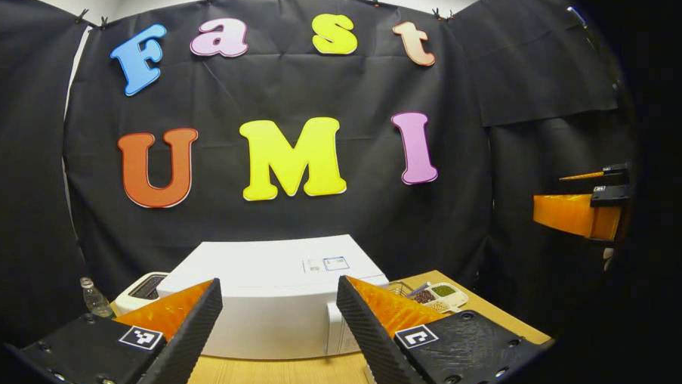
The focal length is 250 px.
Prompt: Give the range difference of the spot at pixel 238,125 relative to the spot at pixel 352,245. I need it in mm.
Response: Roughly 158 mm.

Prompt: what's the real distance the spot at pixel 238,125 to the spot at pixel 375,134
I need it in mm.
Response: Roughly 461 mm.

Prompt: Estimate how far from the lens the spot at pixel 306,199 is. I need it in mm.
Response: Roughly 755 mm.

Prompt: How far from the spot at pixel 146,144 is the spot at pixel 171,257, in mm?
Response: Roughly 433 mm.

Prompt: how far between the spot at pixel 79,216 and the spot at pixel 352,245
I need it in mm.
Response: Roughly 897 mm.

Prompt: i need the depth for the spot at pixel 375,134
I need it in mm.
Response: Roughly 808 mm.

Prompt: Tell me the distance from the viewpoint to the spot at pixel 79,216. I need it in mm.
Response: Roughly 450 mm.

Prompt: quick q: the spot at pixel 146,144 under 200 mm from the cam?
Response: No.

